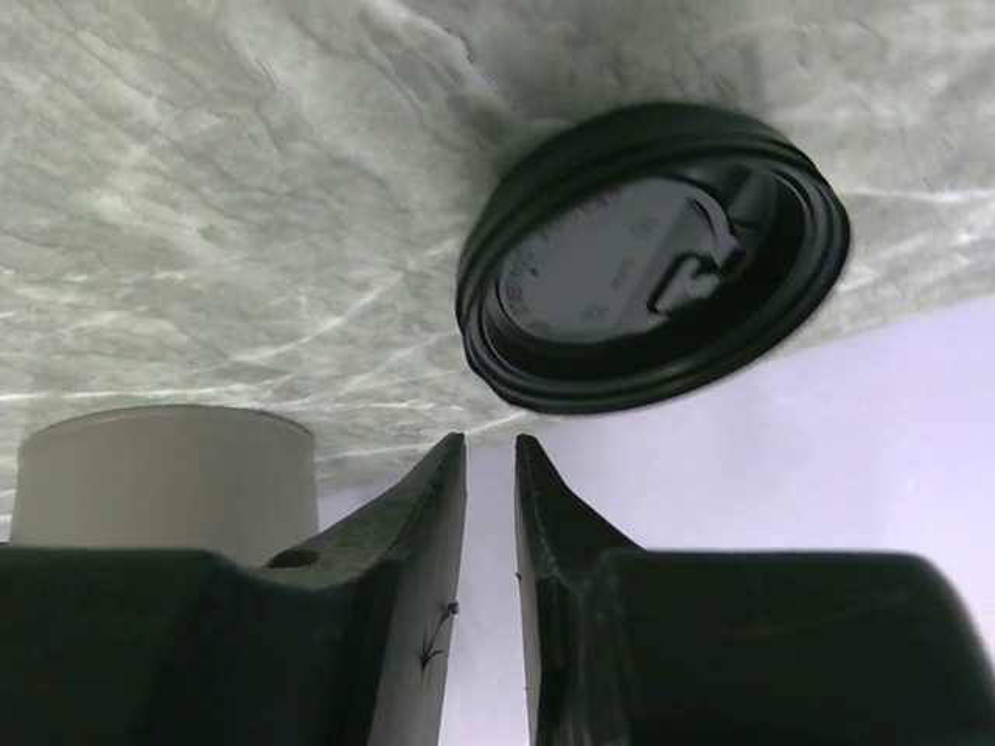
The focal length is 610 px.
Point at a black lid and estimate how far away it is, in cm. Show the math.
Pixel: (669, 237)
Edge pixels: (465, 344), (815, 168)
Size in the image = sqrt((815 - 465)**2 + (344 - 168)**2) = 392 px
True size ~ 8.4 cm
Distance = focal length * true size / size in the image = 610 * 8.4 / 392 = 13.1 cm
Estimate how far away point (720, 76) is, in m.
0.12
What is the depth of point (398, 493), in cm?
10.2
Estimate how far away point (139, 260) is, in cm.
13.9
